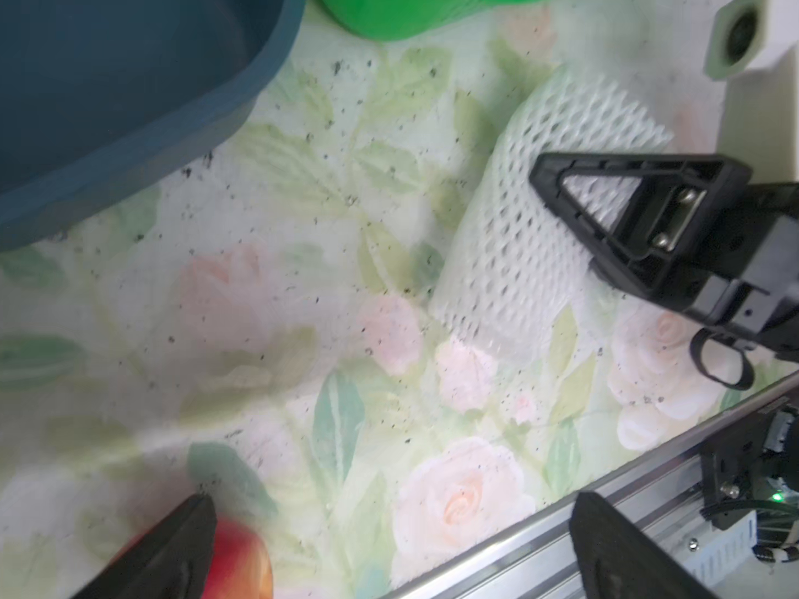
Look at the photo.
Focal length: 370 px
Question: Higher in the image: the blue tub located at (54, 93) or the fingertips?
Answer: the blue tub located at (54, 93)

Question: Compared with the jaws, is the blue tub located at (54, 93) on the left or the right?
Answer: left

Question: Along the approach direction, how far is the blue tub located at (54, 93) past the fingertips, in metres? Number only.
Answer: 0.091

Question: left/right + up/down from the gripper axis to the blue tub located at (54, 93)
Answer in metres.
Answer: 0.125 to the left, 0.092 up

